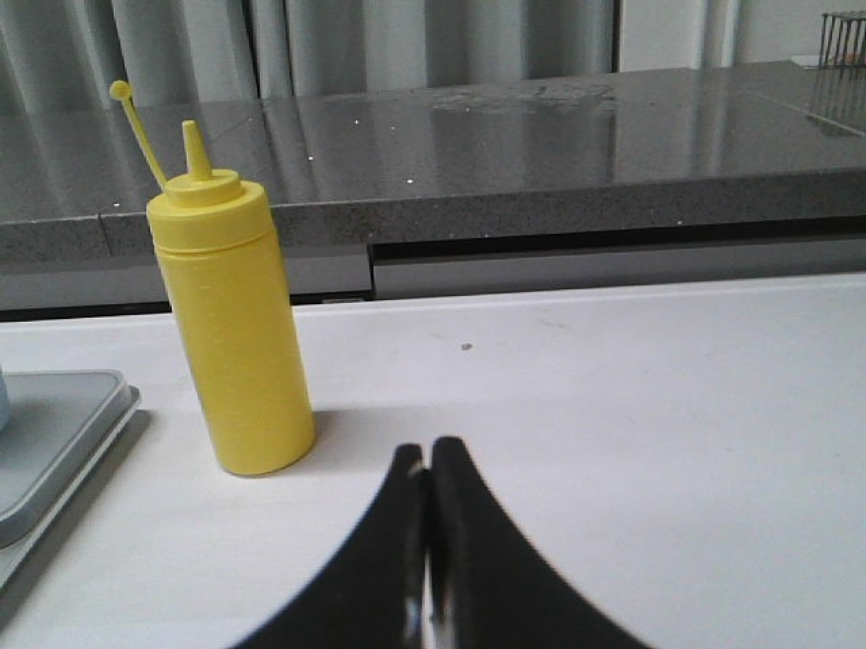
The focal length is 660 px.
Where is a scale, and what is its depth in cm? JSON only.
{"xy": [71, 415], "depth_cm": 40.6}
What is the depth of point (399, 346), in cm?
52.8
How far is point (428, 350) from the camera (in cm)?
51.8
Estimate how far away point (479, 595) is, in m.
0.07
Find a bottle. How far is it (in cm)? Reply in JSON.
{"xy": [209, 219], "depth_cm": 32.2}
